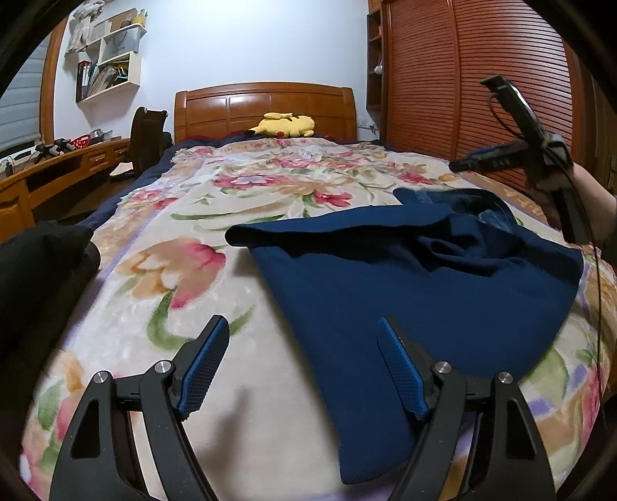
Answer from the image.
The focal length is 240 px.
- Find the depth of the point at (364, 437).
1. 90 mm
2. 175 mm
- 1.
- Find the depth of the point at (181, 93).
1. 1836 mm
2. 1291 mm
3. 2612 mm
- 2.
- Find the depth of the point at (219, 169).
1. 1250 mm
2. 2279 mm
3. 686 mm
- 3.
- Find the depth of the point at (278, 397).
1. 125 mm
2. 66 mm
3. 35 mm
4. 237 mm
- 1.
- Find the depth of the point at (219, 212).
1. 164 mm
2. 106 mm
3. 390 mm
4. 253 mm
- 3.
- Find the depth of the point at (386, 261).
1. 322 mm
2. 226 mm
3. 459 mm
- 2.
